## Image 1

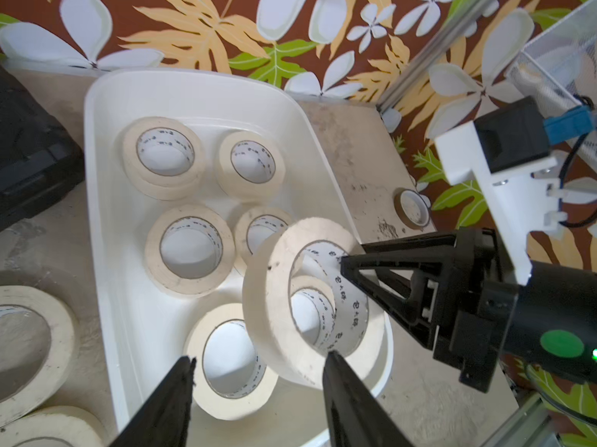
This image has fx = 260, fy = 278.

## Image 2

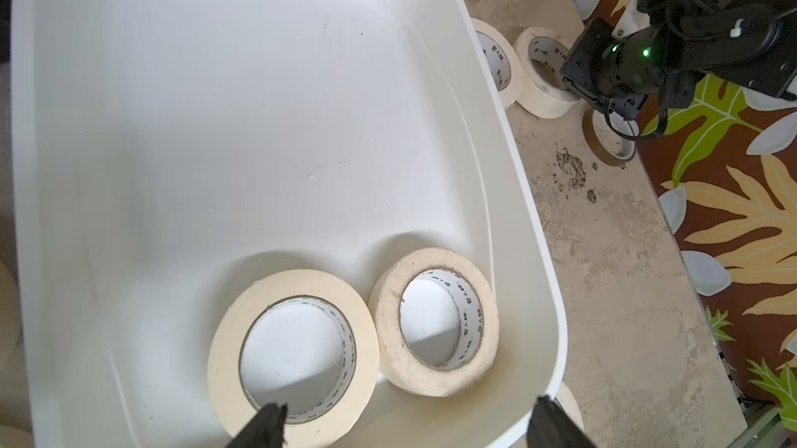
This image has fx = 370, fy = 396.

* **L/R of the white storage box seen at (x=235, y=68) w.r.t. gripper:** left
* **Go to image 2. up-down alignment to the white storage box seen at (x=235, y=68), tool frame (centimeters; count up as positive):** 5
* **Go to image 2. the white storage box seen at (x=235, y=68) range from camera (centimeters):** 34
